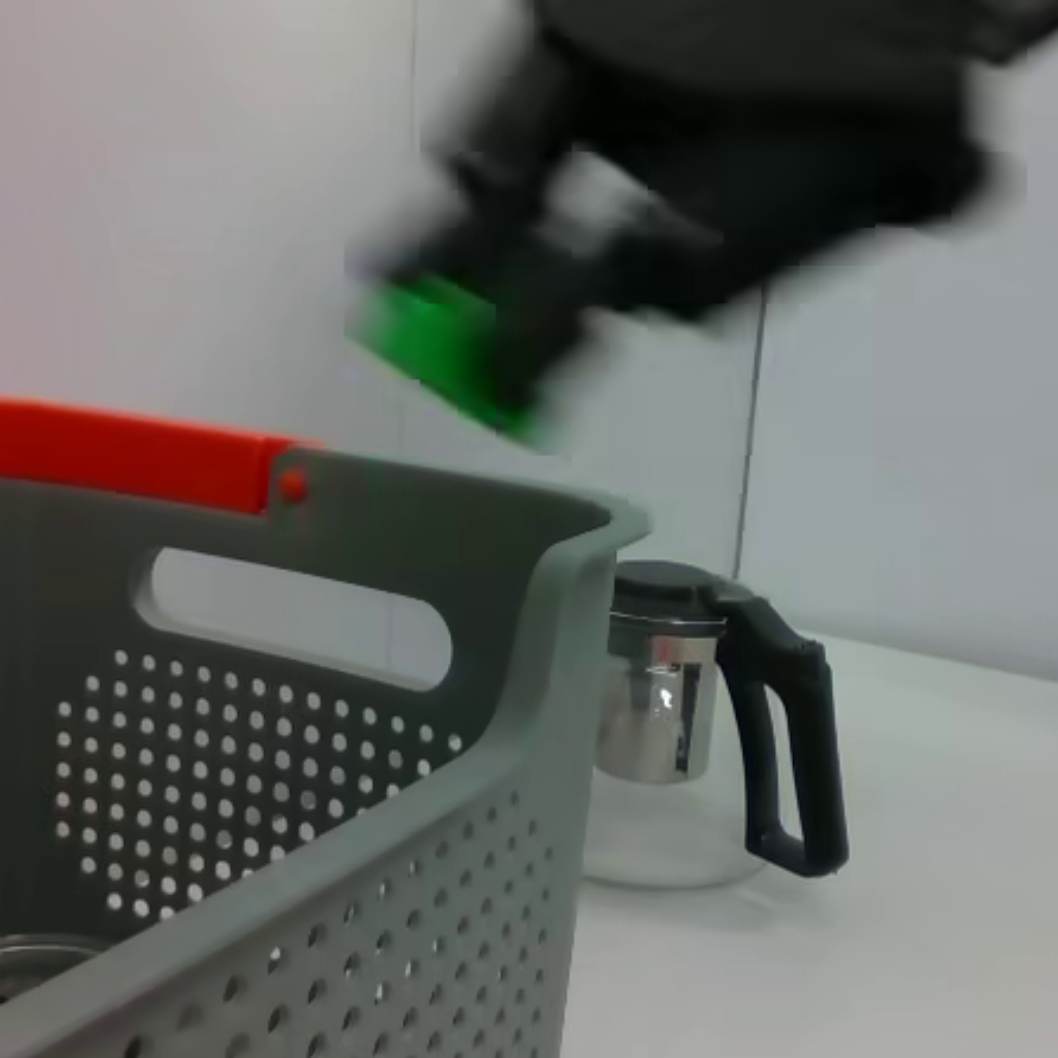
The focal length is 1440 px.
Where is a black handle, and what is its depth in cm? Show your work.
Position in the image: (765, 653)
Edges: (765, 600), (806, 877)
Size in the image = √((806 - 765)² + (877 - 600)²) = 280 px
Physical size ≈ 10.9 cm
Depth = focal length × physical size / size in the image = 1440 × 10.9 / 280 = 56.1 cm
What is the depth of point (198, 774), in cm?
44.5
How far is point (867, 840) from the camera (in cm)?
65.6
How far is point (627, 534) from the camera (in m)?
0.320
